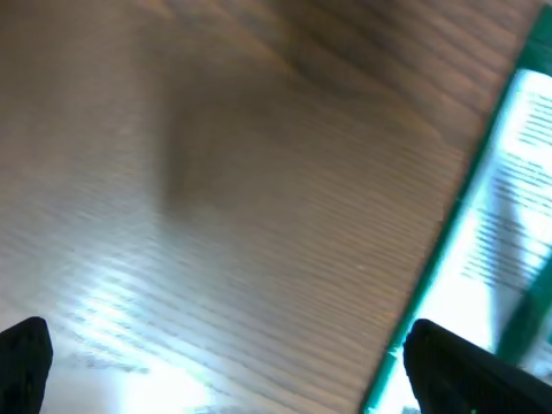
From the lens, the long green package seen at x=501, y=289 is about 8.0 inches away.
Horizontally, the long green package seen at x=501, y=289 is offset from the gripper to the right.
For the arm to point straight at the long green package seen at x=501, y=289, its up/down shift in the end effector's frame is 2.2 inches down.
